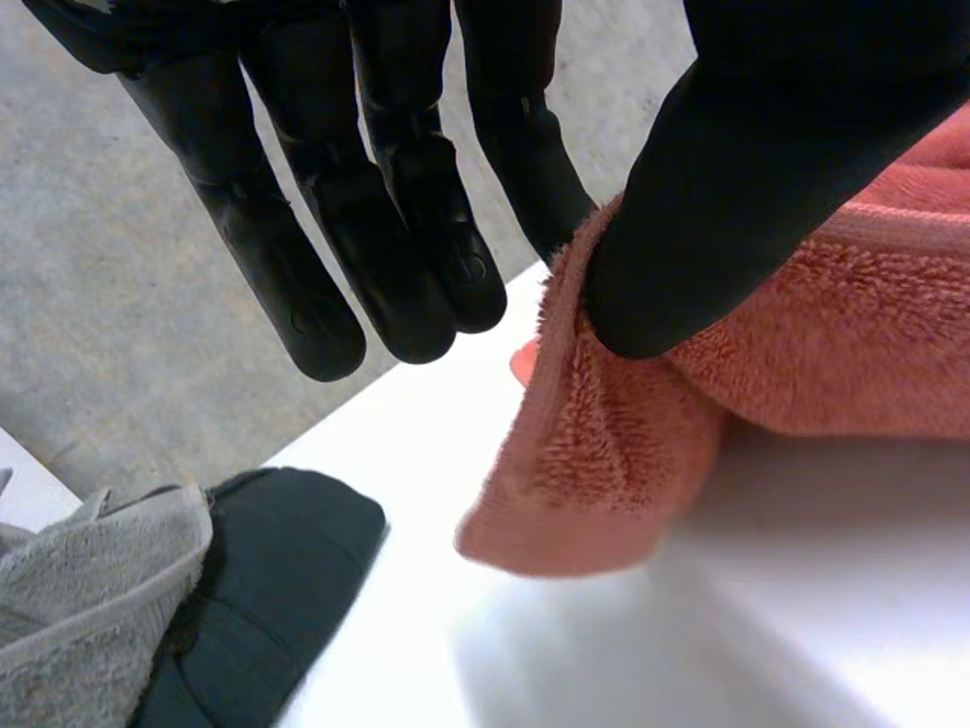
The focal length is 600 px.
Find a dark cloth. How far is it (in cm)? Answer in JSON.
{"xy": [297, 537], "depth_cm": 31.8}
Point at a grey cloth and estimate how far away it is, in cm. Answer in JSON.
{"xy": [93, 587], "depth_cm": 26.0}
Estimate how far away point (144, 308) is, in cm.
60.2
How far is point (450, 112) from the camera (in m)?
0.651
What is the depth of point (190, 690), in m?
0.241
